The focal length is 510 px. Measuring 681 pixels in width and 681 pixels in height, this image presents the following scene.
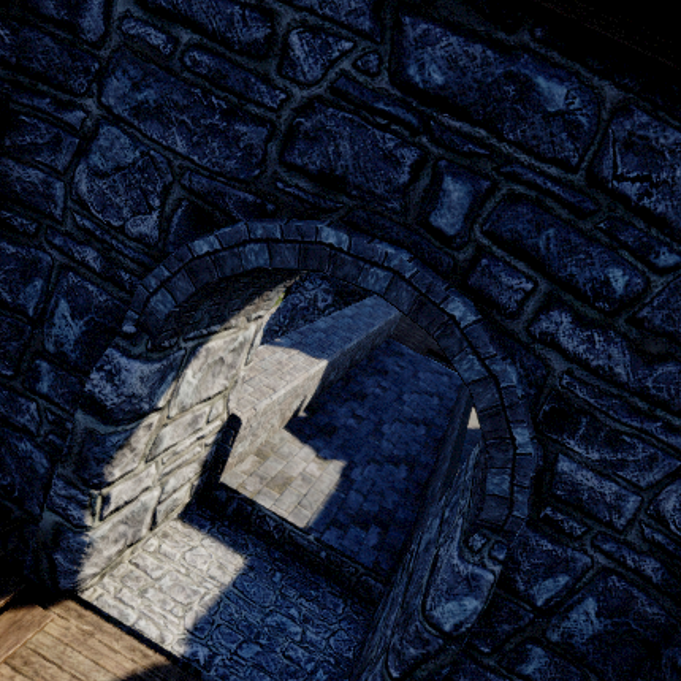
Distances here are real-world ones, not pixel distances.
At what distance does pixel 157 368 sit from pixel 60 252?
1.12 metres

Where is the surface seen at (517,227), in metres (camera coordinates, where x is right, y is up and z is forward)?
(1.08, 0.67, 3.10)

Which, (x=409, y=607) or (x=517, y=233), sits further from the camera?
(x=409, y=607)

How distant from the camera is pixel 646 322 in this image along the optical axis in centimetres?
296

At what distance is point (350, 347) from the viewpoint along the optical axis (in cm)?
1071

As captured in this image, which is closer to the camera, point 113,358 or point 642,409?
point 642,409

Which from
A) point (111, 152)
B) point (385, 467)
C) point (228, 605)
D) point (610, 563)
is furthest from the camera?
point (385, 467)

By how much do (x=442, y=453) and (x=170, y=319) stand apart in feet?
20.6

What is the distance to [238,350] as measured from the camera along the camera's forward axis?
566 cm

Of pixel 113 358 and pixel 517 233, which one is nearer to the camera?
pixel 517 233

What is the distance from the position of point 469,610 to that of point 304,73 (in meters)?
3.75

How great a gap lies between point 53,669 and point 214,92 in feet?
15.8

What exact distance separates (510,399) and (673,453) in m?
1.09

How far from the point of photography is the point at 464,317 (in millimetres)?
3207

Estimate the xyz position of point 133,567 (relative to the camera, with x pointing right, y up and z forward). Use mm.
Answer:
(-2289, -2546, 5551)

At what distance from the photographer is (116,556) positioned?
5275 millimetres

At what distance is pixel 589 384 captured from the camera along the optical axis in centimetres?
313

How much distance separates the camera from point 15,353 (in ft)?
15.0

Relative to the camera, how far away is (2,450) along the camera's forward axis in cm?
490

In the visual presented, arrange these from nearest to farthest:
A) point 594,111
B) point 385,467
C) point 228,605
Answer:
point 594,111, point 228,605, point 385,467

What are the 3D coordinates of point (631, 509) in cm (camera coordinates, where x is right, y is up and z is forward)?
(197, -114, 318)

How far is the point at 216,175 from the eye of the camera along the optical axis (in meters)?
3.67

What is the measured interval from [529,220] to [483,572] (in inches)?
94.5
